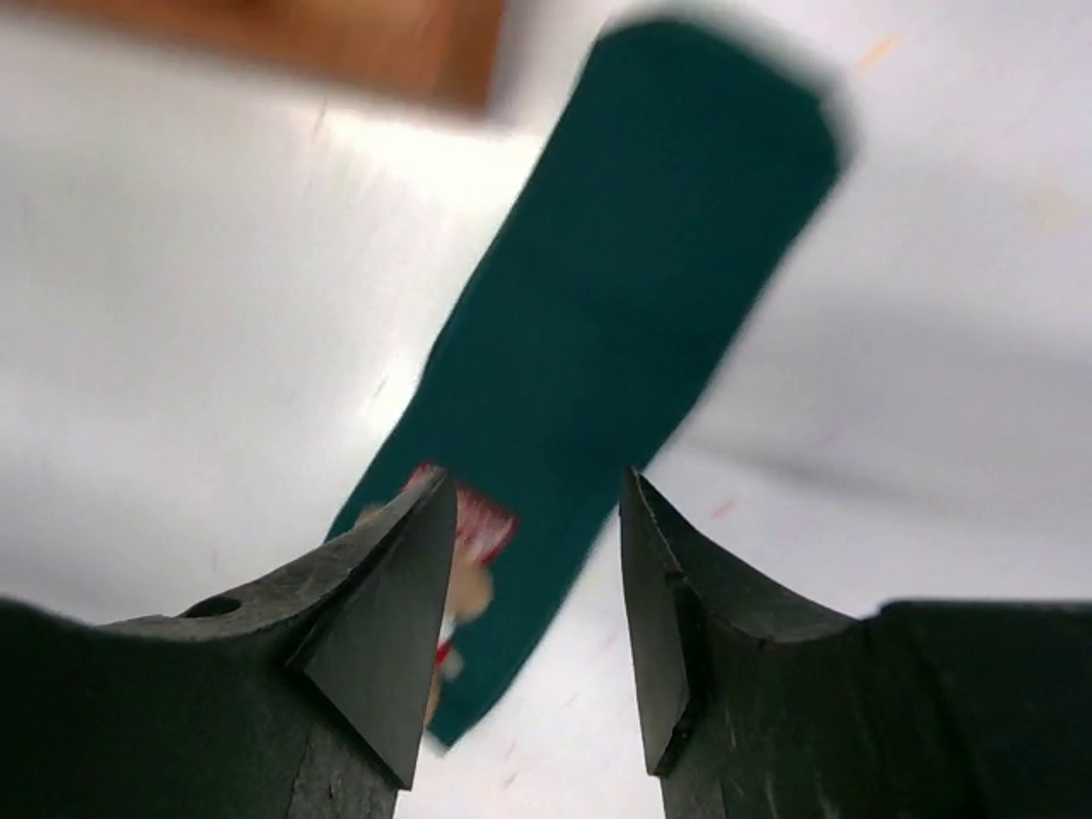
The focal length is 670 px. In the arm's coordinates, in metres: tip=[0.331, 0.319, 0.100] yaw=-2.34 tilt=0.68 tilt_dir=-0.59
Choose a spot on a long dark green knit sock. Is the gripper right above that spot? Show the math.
Long dark green knit sock: at (633, 290)
Where the gripper would land: (582, 409)
Gap right in the image ≈ 0.017 m
Gap up in the image ≈ 0.040 m
Image right, in the arm's axes = (cos(yaw), sin(yaw)) = (cos(-2.34), sin(-2.34)) = (-0.696, -0.718)
Image up, in the arm's axes = (-sin(yaw), cos(yaw)) = (0.718, -0.696)
Move = gap right · image right + gap up · image up = 0.017 · (-0.696, -0.718) + 0.040 · (0.718, -0.696) = (0.017, -0.040) m
Target = tip + move = (0.331, 0.319) + (0.017, -0.040) = (0.348, 0.279) m
Distance to move = √(0.017² + (-0.040)²) = 0.043 m
Lined up (within 0.02 m)? 0.043 ≥ 0.02, so no
